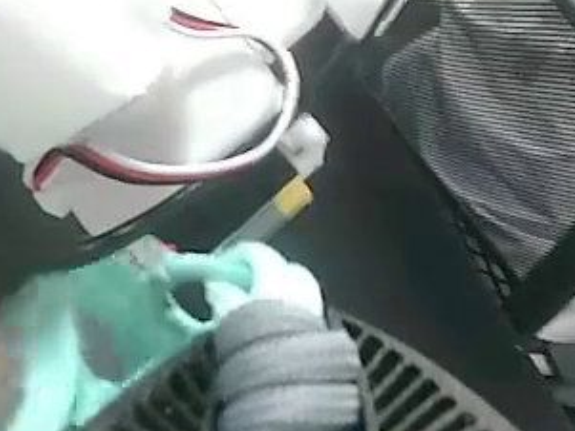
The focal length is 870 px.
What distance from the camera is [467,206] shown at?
695 millimetres

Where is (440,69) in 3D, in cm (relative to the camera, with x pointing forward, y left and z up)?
(70.9, -12.7, 12.2)

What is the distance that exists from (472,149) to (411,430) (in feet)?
1.965

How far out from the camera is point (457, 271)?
578 millimetres

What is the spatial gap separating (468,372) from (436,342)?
2.7cm

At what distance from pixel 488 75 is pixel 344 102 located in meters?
0.127

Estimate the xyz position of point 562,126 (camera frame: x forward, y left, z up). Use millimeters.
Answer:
(611, -199, 64)

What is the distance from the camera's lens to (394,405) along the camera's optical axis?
0.362 feet

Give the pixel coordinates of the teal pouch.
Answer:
(79,328)

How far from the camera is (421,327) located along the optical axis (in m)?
0.530

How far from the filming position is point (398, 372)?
11.5 centimetres

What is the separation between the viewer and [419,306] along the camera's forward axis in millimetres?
540

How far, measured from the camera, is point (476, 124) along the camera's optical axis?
26.67 inches

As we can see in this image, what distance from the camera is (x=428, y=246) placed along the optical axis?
1.897ft
